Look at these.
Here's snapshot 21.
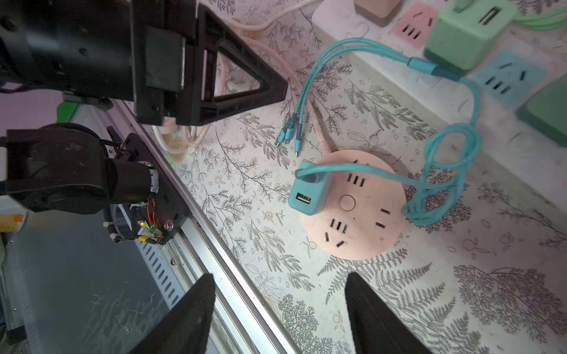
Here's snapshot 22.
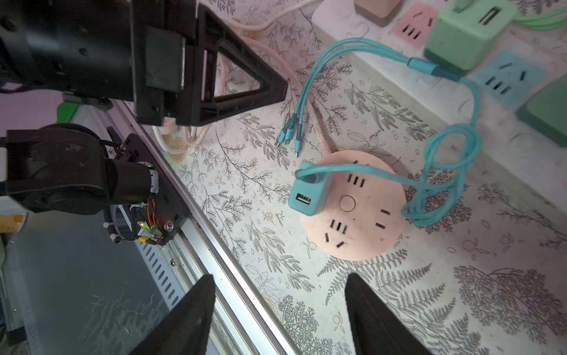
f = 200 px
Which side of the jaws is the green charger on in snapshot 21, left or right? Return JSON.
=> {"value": "right"}
